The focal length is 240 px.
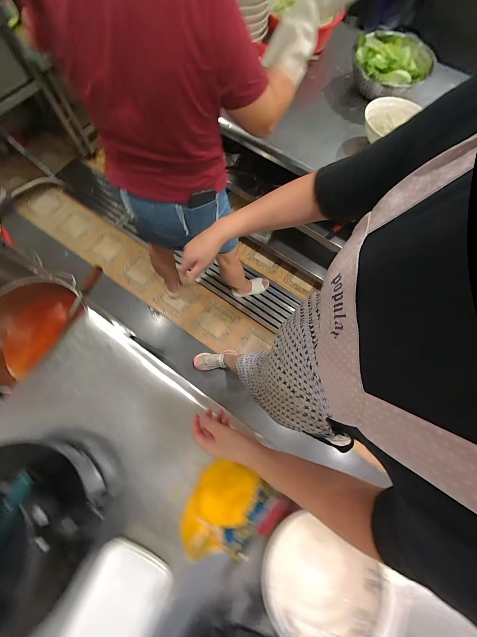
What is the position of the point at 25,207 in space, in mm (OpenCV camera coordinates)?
(-1358, -704, 1525)

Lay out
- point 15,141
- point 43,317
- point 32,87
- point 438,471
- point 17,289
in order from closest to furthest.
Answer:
point 438,471 → point 17,289 → point 43,317 → point 32,87 → point 15,141

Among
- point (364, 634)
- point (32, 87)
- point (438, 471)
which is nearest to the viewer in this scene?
point (438, 471)

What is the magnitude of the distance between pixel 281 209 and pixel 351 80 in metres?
0.902

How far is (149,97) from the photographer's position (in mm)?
464

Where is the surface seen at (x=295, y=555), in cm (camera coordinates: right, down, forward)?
(11.6, 48.2, 48.7)

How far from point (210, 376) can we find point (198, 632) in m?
0.941

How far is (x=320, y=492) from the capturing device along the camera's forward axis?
1.112 ft

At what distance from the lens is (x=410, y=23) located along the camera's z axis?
5.025ft

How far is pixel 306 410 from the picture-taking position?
0.432 metres

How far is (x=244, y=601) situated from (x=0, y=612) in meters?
0.419

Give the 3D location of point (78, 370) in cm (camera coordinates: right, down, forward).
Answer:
(-38.0, 12.3, 56.9)

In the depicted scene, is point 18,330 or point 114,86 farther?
point 18,330

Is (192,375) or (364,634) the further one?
(192,375)

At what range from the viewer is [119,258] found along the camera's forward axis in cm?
156.7

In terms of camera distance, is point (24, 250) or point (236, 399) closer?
point (236, 399)

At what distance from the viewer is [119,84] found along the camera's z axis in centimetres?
46.4

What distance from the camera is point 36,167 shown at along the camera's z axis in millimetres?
1793

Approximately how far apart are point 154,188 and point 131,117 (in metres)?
0.171

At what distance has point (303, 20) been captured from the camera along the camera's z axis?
48.9 centimetres

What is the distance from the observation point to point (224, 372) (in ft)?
4.547

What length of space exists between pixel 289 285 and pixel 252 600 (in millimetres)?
1311

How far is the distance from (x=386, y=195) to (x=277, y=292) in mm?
1241
